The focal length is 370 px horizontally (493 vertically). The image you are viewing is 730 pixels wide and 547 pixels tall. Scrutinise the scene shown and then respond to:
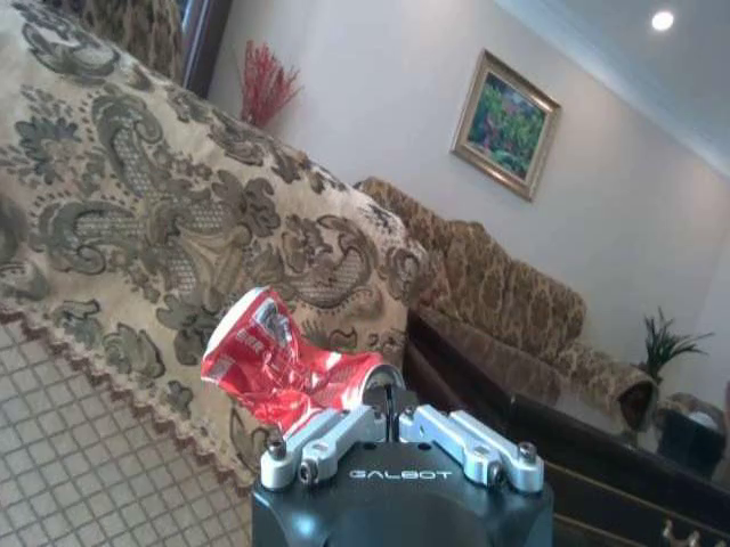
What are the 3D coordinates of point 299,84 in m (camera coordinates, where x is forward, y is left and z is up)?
(2.543, 0.491, 0.990)

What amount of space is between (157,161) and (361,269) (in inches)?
9.24

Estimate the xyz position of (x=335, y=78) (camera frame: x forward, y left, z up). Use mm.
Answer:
(2607, 246, 1051)

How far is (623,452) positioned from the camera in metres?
0.904

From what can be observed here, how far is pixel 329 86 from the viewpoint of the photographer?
8.530 feet

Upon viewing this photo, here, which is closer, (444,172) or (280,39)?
(280,39)

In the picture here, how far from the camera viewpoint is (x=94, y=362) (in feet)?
1.216

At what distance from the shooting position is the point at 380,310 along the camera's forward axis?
1.507 ft

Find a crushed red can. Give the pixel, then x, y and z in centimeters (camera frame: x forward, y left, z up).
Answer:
(280,359), at (22.9, 5.6, -3.8)

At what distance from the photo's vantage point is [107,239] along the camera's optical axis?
37.1cm

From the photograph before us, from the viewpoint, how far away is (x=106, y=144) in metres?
0.368

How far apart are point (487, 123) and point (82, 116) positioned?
9.592 ft

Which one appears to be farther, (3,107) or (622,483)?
(622,483)

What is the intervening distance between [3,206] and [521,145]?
10.376ft

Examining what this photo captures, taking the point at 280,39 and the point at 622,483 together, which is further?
the point at 280,39

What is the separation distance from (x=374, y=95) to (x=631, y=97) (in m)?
2.228

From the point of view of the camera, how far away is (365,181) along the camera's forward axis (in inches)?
98.23

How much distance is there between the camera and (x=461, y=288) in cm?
267.7
